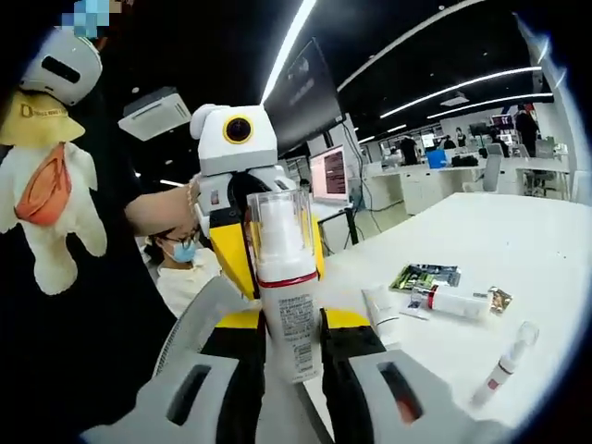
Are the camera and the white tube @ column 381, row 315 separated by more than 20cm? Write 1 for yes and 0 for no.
1
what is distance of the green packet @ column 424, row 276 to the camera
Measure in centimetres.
36cm.
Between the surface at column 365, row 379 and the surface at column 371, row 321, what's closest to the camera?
The surface at column 365, row 379.
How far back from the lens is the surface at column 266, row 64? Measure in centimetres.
205cm.
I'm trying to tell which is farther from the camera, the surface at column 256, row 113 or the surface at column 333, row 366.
The surface at column 256, row 113.
